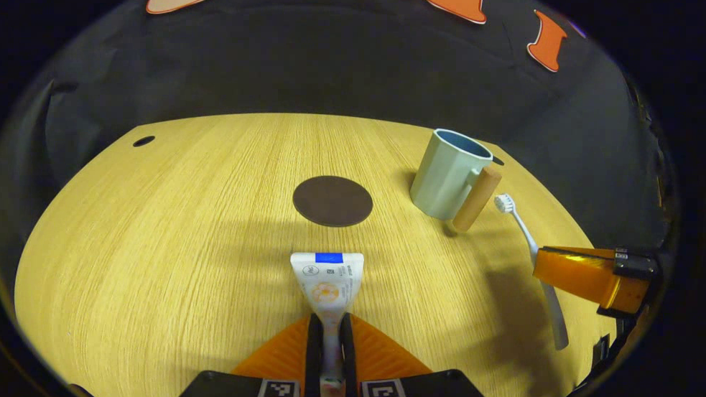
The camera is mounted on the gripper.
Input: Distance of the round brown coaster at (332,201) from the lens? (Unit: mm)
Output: About 269 mm.
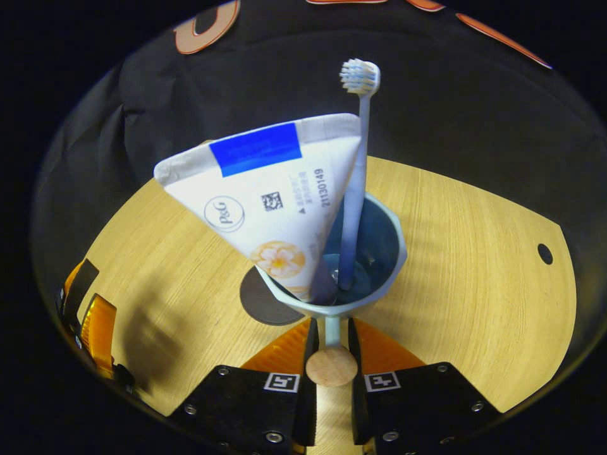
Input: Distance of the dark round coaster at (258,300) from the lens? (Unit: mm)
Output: About 196 mm.
